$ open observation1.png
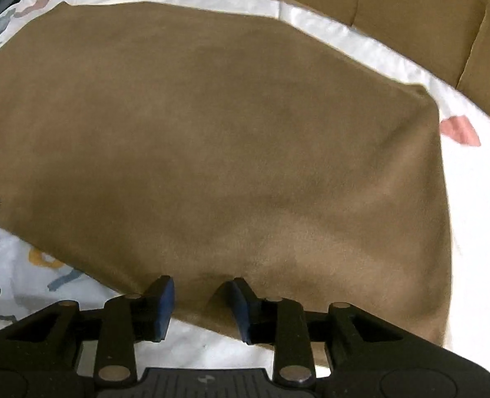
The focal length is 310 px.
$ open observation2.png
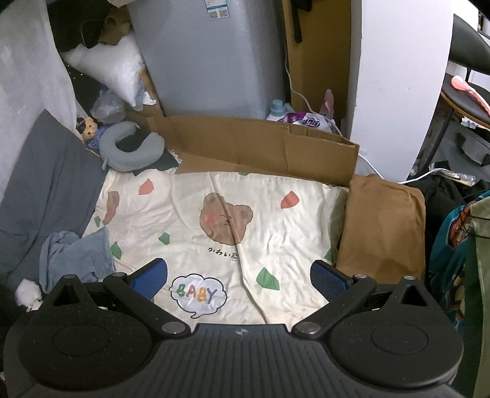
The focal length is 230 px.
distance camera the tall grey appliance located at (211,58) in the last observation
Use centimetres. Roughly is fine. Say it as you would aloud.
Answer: Sixty-four centimetres.
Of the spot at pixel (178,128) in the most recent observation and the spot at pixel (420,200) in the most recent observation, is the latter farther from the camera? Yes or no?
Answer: No.
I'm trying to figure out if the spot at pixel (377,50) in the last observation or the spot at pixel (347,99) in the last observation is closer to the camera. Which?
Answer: The spot at pixel (377,50) in the last observation.
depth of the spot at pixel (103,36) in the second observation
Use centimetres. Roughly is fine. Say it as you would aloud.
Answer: Fifty-seven centimetres.
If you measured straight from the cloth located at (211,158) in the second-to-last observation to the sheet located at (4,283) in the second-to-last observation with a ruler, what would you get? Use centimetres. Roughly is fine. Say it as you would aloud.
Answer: Eighteen centimetres.
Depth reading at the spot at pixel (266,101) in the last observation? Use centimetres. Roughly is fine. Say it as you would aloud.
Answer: Seventy-nine centimetres.
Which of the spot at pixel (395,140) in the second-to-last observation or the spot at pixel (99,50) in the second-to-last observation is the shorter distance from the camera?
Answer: The spot at pixel (395,140) in the second-to-last observation.
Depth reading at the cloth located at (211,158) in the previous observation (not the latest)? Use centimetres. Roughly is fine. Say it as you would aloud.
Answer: Twenty-three centimetres.
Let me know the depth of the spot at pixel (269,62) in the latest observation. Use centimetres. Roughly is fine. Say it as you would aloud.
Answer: Seventy-three centimetres.
